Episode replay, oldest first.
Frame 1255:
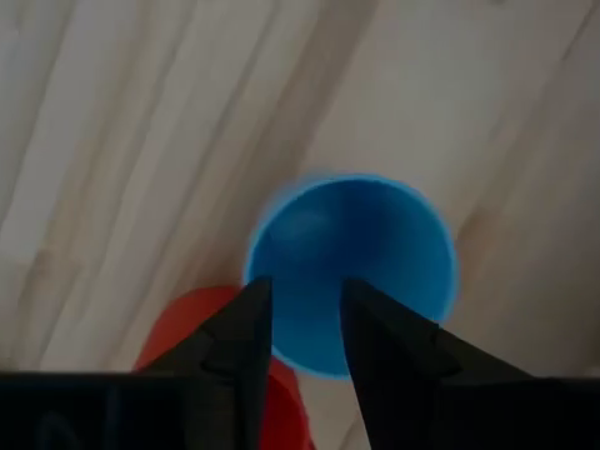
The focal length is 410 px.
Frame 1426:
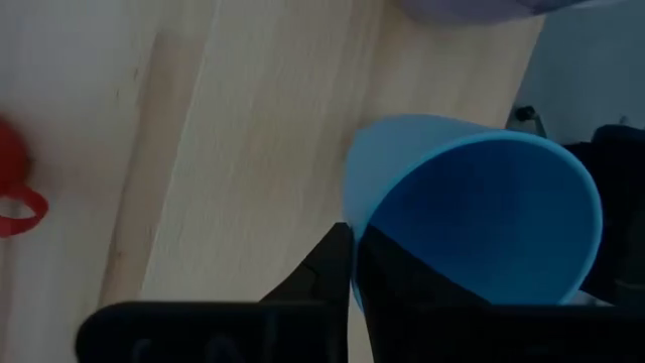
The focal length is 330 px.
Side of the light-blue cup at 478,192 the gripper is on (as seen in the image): left
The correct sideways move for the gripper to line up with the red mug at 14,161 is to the left.
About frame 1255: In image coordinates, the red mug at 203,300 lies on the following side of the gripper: left.
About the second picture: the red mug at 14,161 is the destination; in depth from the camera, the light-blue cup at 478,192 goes farther
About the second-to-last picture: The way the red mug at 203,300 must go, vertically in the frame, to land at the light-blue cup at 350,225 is up.
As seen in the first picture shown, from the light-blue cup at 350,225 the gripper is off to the left.
